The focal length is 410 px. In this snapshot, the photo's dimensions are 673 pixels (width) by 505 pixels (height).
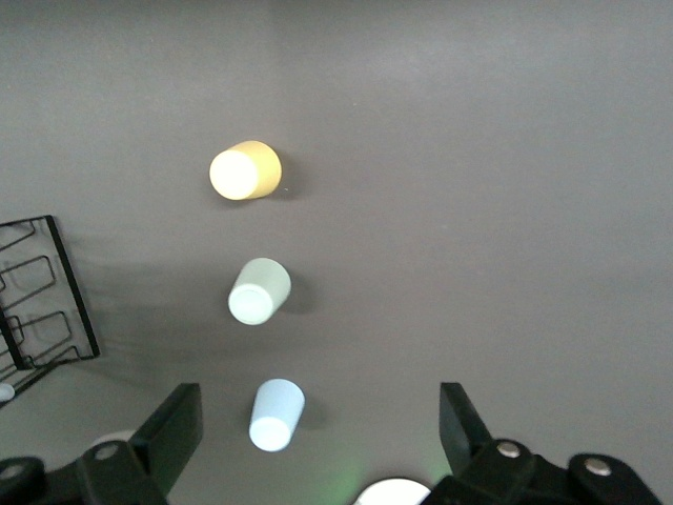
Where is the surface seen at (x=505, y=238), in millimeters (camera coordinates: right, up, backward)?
(232, 22, -566)

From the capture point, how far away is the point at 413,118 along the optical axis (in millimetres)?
526

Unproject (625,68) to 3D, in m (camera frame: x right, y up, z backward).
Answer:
(0.356, 0.231, -0.502)

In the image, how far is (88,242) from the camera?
1.918 feet

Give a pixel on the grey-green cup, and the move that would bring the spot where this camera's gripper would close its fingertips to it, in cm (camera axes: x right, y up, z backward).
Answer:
(260, 291), offset (-8.8, 1.2, -34.7)

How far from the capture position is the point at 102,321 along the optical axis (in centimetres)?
61.9

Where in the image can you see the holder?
[42,296]

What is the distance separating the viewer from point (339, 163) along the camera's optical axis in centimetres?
54.4

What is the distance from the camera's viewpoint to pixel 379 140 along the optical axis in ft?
1.753

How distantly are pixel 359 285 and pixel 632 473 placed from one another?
0.500 meters

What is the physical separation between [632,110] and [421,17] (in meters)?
0.296

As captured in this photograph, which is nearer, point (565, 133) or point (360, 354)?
point (565, 133)

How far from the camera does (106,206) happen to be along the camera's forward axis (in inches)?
22.41

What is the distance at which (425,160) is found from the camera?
54.0 cm

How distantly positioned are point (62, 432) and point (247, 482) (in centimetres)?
32.1

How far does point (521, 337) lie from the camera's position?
1.990ft

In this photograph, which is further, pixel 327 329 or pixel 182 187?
pixel 327 329

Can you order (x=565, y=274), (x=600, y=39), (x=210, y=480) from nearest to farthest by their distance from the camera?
(x=600, y=39)
(x=565, y=274)
(x=210, y=480)

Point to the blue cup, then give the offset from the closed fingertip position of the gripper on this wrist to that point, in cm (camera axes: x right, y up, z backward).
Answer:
(279,416), offset (-7.2, -16.3, -39.5)

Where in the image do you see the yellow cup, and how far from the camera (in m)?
[244,172], 0.466 m

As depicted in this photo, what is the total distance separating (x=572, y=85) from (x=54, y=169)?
69.7cm
